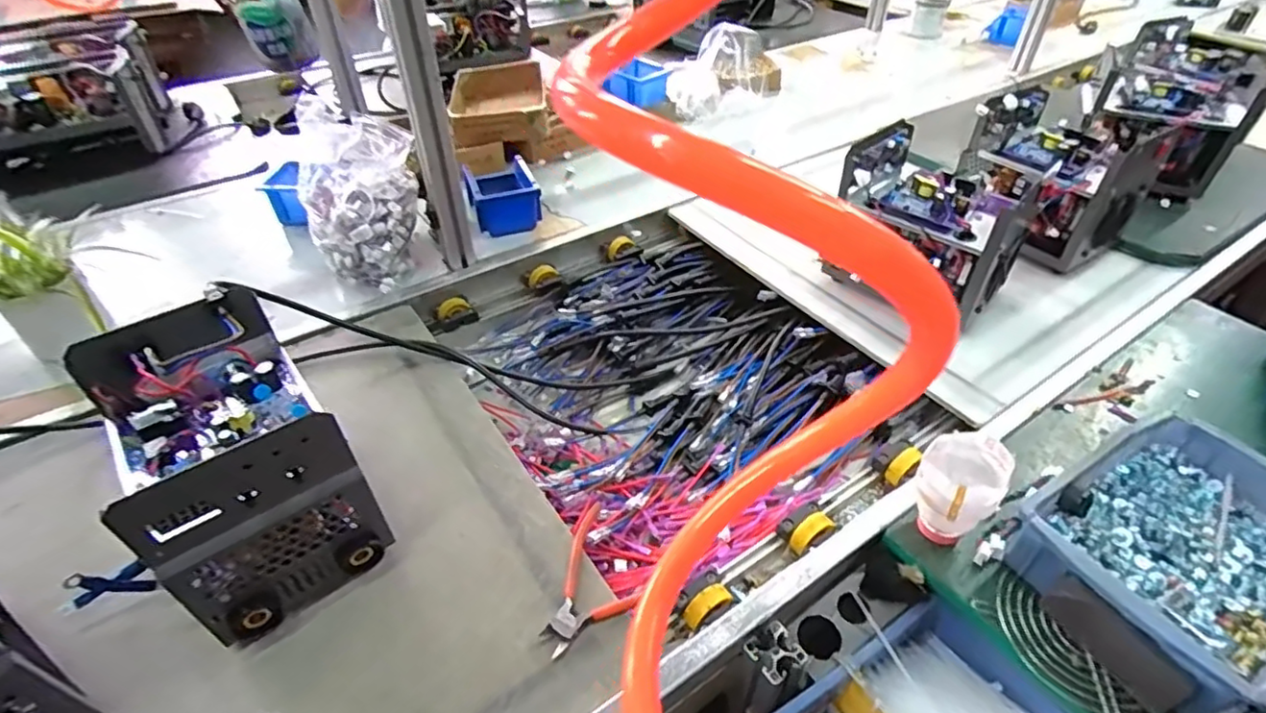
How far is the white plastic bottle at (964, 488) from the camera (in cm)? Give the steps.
Edges: (952, 432), (952, 545)
Physical size ≈ 10.2 cm
Size in pixels = 545 - 432 = 113 px
Focal length ≈ 620 px
Distance from the camera = focal length * physical size / size in pixels = 620 * 10.2 / 113 = 56.0 cm
